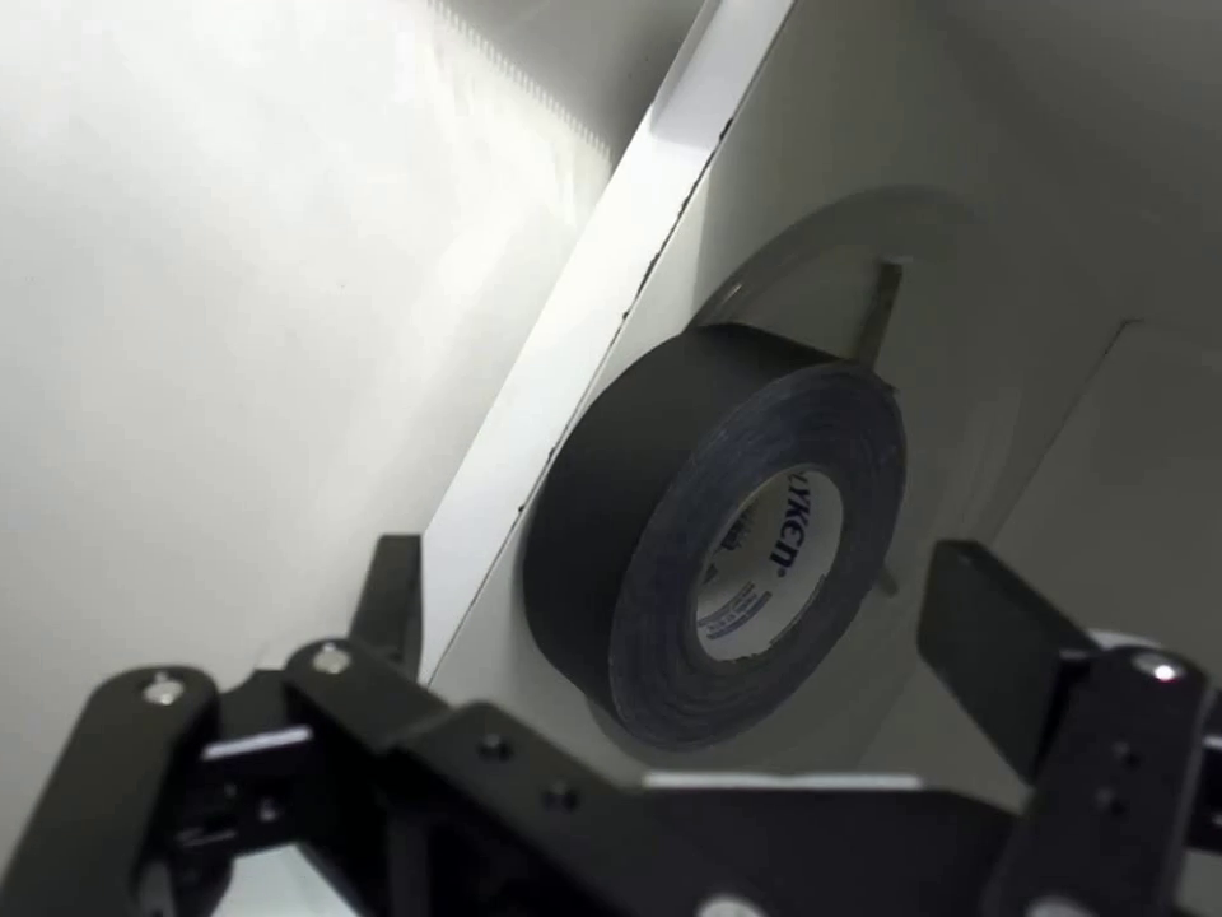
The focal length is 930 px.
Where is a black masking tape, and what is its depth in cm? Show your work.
Position in the image: (712, 524)
Edge pixels: (596, 703), (824, 354)
Apparent span = sqrt((824 - 596)^2 + (703 - 354)^2) = 417 px
Physical span ≈ 13.8 cm
Depth = focal length * physical span / apparent span = 930 * 13.8 / 417 = 30.8 cm
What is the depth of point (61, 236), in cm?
25.9
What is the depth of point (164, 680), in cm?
10.7
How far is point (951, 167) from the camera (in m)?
0.383
